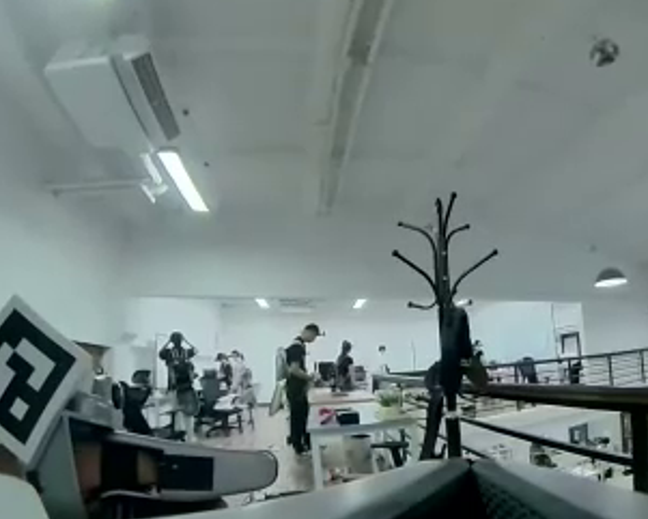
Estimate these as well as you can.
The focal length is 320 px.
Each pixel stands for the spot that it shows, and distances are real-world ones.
Operator: Measure the straight-line distance from the spot at column 377, row 425 to the spot at column 369, row 110.
Robot: Roughly 2.94 m in a straight line.
Operator: What's the distance to the spot at column 369, row 110 from the camera position?
Robot: About 3.32 m.
Operator: What's the distance to the spot at column 377, row 425 from the camera position?
Robot: The spot at column 377, row 425 sits about 2.09 m away.
Operator: Nearer to camera: the spot at column 345, row 186, or the spot at column 280, row 145?
Robot: That would be the spot at column 280, row 145.
